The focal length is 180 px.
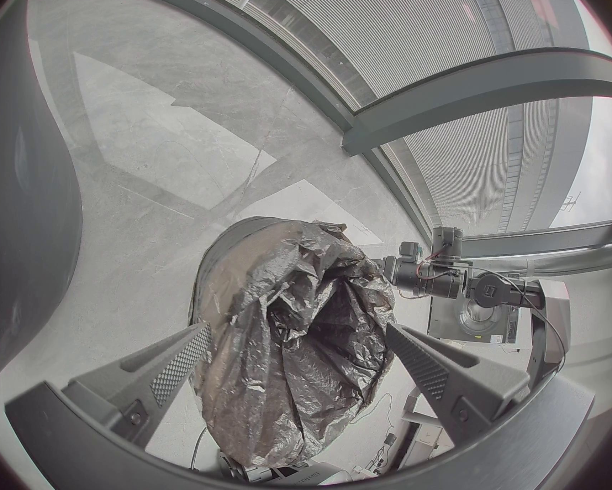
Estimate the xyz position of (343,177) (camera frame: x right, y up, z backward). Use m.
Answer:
(0.127, 0.225, -0.591)

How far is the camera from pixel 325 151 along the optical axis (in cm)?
53.4

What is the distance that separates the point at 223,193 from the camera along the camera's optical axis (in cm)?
31.9

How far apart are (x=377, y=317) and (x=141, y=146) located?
43.2cm

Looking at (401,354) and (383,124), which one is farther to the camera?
(383,124)

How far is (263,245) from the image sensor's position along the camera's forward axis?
4.26 inches

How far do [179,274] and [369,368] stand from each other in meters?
0.311

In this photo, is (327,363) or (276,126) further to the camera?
(276,126)

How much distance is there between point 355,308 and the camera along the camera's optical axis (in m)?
0.205

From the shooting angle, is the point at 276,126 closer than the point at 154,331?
No

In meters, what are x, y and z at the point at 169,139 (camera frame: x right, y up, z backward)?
(-0.240, 0.186, -0.244)

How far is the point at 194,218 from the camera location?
280 mm

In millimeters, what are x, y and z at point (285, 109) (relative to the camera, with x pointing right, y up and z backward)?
(-54, 377, -432)

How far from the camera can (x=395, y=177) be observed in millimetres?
825

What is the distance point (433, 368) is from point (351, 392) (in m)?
0.196

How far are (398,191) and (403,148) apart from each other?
23.1cm

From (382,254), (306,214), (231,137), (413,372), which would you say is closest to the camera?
(413,372)

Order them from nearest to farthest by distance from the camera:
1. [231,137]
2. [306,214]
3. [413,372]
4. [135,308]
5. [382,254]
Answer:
[413,372], [135,308], [231,137], [306,214], [382,254]

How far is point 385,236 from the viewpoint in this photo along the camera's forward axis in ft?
2.611

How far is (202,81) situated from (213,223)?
32.2 centimetres

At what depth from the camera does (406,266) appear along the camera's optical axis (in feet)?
1.012

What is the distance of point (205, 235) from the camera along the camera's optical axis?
29.3 cm

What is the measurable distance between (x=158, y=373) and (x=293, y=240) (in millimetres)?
97
